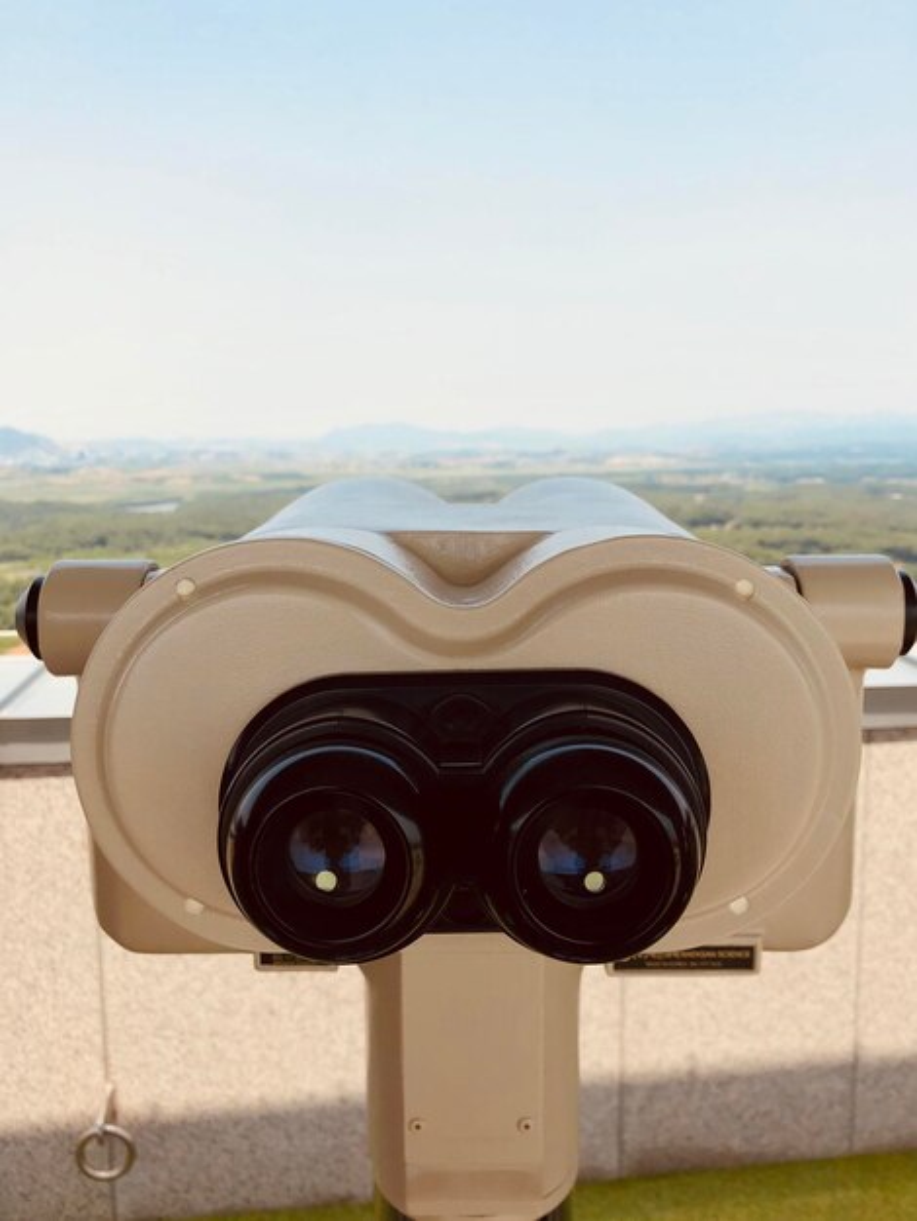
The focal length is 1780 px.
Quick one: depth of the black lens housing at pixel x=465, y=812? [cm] 46.5 centimetres
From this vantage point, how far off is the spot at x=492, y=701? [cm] 48.0 centimetres
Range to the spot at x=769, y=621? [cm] 49.0 centimetres
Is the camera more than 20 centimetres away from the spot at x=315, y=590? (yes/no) Yes
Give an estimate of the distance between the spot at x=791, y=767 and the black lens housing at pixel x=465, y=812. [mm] 95 millimetres
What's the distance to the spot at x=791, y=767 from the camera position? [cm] 49.4 centimetres
